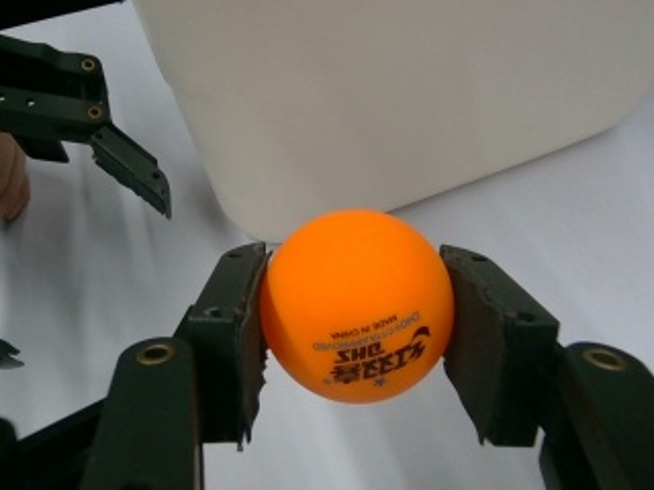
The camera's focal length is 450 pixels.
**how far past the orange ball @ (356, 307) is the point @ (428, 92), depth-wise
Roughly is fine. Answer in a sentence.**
Compared with the orange ball @ (356, 307), the point @ (428, 92) is farther from the lens by 10 centimetres.

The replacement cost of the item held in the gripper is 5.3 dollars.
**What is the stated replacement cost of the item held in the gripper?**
5.3 dollars

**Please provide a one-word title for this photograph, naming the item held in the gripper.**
Ball

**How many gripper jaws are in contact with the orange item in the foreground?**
Two gripper jaws are in contact with the orange item.

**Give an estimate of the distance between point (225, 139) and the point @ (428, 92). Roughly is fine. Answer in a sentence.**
The distance separating point (225, 139) and the point @ (428, 92) is roughly 8 centimetres.

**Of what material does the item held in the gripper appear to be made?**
The item appears to be made of plastic.

